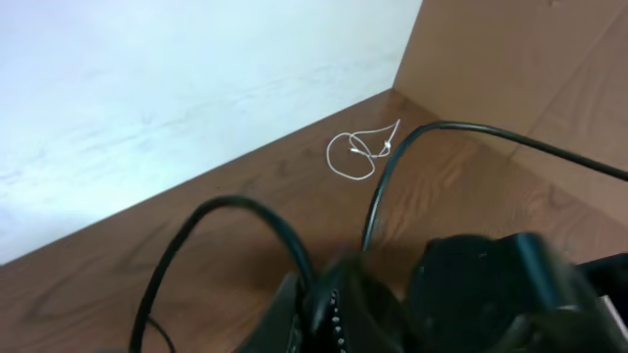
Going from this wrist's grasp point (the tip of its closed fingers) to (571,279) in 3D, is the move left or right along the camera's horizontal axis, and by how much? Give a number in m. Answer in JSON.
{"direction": "right", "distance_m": 0.108}

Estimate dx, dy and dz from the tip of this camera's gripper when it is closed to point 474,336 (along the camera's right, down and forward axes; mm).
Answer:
(71, 37, 44)

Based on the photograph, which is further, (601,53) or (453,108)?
(453,108)

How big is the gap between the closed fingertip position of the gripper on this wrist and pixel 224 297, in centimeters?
43.0

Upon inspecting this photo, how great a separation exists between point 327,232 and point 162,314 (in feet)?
0.962

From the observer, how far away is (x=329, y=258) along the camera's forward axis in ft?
1.823

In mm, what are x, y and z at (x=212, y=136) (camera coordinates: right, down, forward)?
(-197, -75, 602)

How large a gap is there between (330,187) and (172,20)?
0.411m

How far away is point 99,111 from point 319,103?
488mm

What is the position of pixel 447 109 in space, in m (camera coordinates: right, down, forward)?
(0.392, -0.201, 0.950)

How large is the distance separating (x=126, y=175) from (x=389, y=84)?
0.802 metres

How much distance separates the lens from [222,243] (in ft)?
1.770

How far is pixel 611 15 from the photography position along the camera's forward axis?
2.087ft

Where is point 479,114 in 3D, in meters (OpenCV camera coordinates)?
(0.457, -0.176, 0.891)

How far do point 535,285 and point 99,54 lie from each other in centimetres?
47.9

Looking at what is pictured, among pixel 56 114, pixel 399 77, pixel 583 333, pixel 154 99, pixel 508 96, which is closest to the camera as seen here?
pixel 583 333

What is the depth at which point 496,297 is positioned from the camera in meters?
0.141

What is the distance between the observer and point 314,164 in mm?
721

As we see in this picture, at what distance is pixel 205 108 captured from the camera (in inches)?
21.71

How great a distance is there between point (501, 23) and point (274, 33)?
22.66 inches

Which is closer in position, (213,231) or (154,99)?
(154,99)

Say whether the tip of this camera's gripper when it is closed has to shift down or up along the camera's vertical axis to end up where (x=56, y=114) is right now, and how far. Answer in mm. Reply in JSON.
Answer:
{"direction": "up", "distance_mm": 111}

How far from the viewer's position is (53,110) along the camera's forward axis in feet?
1.263

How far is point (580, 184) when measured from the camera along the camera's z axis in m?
0.788

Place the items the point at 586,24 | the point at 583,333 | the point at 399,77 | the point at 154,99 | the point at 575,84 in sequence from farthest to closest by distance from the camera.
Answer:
the point at 399,77 > the point at 575,84 > the point at 586,24 > the point at 154,99 > the point at 583,333

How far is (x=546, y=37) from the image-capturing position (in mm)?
720

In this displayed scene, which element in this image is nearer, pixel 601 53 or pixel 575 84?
pixel 601 53
